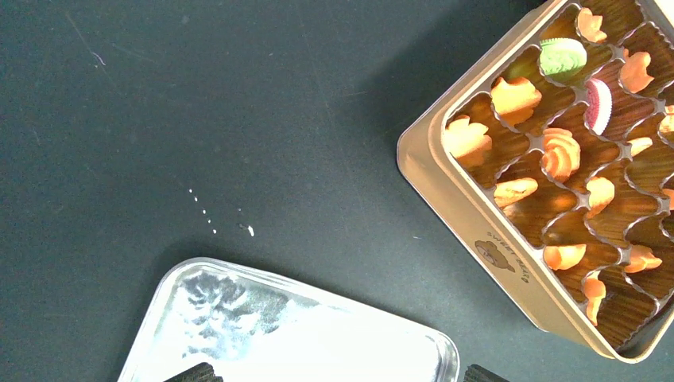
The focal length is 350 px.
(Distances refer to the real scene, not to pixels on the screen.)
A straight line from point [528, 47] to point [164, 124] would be 20.7 centimeters long.
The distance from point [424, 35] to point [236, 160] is 15.2 centimeters.
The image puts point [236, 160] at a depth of 20.2 centimeters.
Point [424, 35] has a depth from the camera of 23.6 centimeters.
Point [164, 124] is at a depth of 19.5 centimeters.
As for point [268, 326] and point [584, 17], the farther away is point [584, 17].
